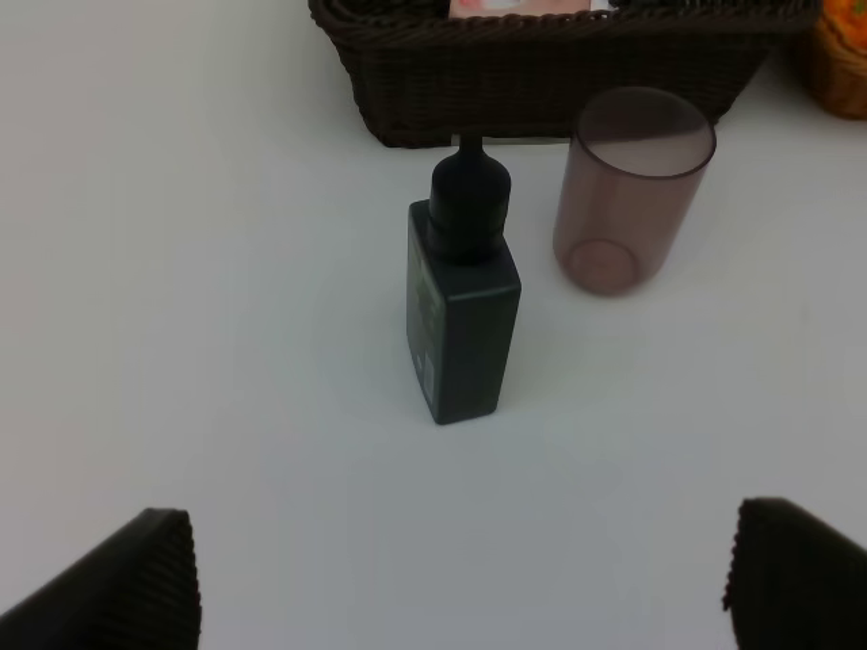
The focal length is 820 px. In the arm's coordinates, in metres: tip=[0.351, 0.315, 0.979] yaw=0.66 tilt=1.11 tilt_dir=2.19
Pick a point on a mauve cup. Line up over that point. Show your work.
Mauve cup: at (642, 148)
Going straight down, the gripper lands: below the image
Offset right in the image ≈ 0.112 m
Offset up in the image ≈ 0.280 m
Image right, in the arm's axes = (cos(yaw), sin(yaw)) = (cos(0.66), sin(0.66)) = (0.790, 0.613)
Image up, in the arm's axes = (-sin(yaw), cos(yaw)) = (-0.613, 0.790)
Move = offset right × image right + offset up × image up = 0.112 × (0.790, 0.613) + 0.280 × (-0.613, 0.790) = (-0.083, 0.290) m
Target = tip + move = (0.351, 0.315) + (-0.083, 0.290) = (0.268, 0.605) m
Length of the move = √((-0.083)² + 0.290²) = 0.302 m
Lined up before moving (within 0.02 m)? 0.302 ≥ 0.02, so no
